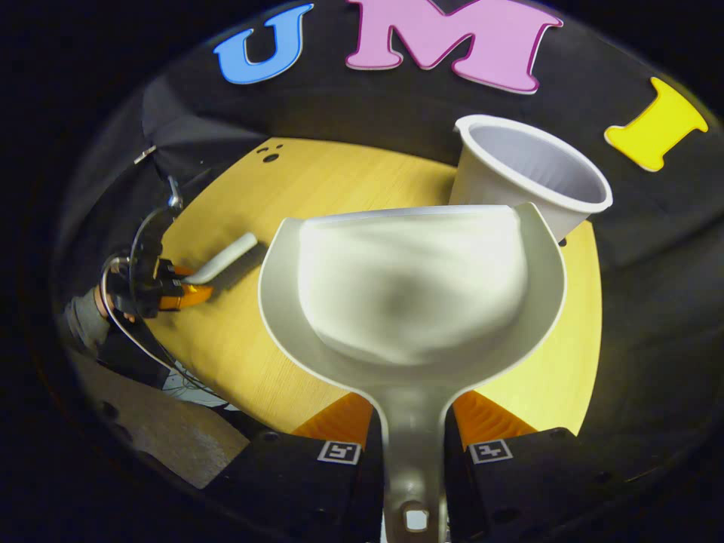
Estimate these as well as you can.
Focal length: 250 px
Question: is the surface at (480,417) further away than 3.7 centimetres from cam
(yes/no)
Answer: Yes.

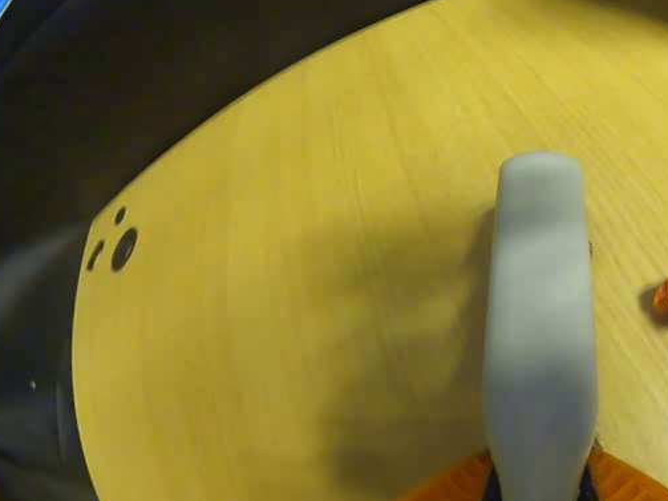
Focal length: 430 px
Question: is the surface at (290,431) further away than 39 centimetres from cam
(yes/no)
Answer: No.

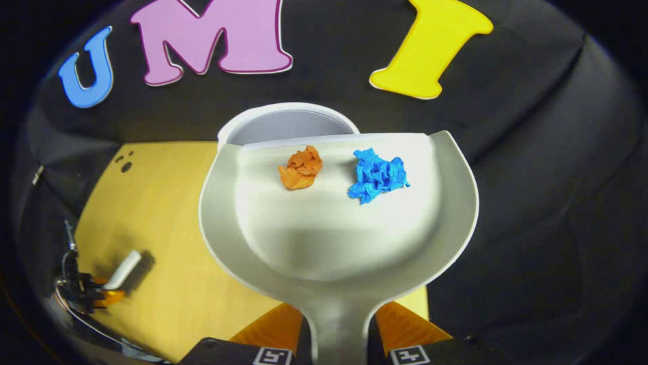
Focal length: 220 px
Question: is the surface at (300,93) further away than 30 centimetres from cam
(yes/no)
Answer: Yes.

